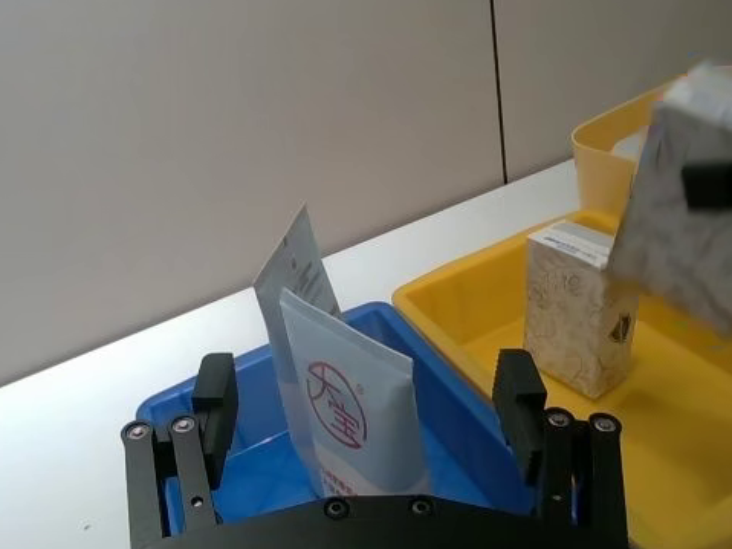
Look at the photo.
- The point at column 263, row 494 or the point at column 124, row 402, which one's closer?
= point at column 263, row 494
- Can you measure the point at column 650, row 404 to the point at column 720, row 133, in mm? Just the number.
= 215
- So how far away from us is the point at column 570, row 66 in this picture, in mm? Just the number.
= 665
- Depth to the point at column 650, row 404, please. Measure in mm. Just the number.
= 382
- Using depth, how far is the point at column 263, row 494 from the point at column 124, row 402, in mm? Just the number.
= 179
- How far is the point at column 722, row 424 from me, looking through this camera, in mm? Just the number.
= 360
